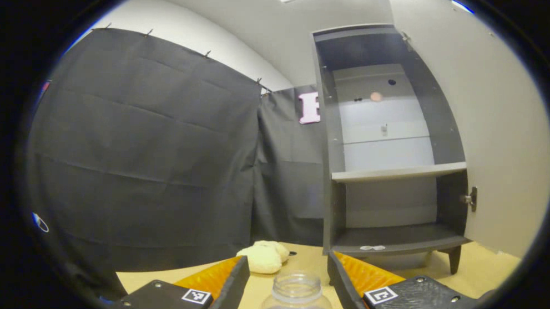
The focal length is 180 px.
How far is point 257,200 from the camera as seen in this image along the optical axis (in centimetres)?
123.3

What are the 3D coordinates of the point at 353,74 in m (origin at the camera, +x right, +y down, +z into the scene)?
(0.382, -0.464, 0.742)

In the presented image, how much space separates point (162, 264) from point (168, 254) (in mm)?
92

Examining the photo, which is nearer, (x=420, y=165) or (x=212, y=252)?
(x=420, y=165)

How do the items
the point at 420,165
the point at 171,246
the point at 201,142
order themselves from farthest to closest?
the point at 201,142, the point at 171,246, the point at 420,165

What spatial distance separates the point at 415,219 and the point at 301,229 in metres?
0.726

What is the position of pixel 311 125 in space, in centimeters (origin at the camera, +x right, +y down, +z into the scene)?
(26.4, -24.7, 127.8)

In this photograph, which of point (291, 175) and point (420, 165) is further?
point (291, 175)

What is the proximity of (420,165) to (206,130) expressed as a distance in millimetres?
1175

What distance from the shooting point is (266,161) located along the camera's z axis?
129.7 cm

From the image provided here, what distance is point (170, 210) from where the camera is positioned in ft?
2.612

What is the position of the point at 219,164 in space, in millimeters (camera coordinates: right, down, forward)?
(-363, 68, 1117)

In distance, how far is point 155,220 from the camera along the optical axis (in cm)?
71.1

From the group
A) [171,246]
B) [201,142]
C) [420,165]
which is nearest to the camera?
[420,165]

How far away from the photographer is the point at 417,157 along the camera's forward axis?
21.14 inches

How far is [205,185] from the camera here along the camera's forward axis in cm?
100.5

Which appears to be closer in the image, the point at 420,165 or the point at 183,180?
the point at 420,165

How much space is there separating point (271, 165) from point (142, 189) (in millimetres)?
870

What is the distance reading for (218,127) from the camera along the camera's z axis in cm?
116.2

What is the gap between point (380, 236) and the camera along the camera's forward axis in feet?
1.386

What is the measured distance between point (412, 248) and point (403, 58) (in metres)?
0.886

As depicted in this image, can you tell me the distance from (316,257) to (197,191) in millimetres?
765

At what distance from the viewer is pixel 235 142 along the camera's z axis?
126.8 cm
